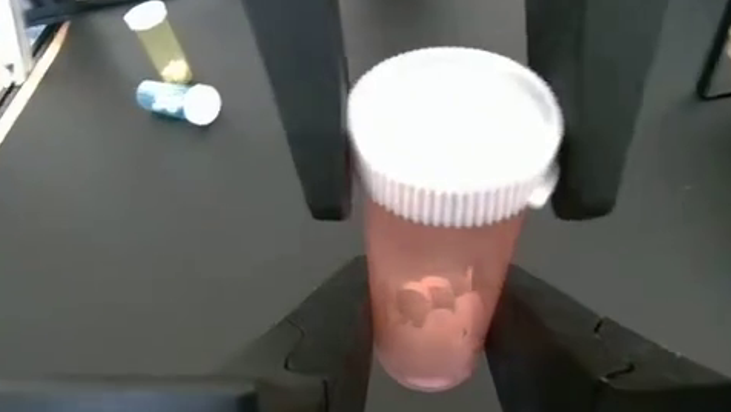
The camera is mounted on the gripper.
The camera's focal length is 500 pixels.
> What's the camera's distance to the spot at 89,285 in inches? Format: JSON
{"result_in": 11.3}
> How much extra depth does the spot at 108,337 have over the spot at 498,357 in inches? Format: JSON
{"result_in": 6.8}
> Camera distance of the spot at 681,243 in inches? Format: JSON
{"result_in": 9.5}
> does the spot at 687,185 sit further than 20 inches away from the lens
Format: JSON
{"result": false}
> Tell me the distance between the camera and the spot at 252,220. Report lengths in inches. Format: JSON
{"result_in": 11.8}
